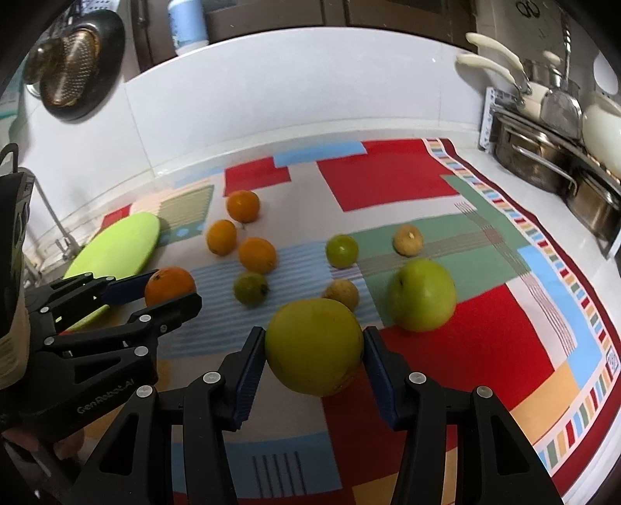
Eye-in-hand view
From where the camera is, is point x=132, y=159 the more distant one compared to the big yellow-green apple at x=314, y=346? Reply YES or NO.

YES.

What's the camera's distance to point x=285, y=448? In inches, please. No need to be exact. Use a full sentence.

The z-distance from the camera to point x=285, y=448 is 4 in.

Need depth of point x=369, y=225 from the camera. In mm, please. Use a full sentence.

In this image, the depth of point x=369, y=225 is roughly 243 mm.

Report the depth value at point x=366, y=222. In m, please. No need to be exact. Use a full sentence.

Point x=366, y=222 has a depth from the camera of 0.25 m.

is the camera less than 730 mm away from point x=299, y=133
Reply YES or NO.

YES.

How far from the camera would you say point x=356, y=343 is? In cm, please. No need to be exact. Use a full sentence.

From the viewpoint of this photo, point x=356, y=343 is 10 cm away.

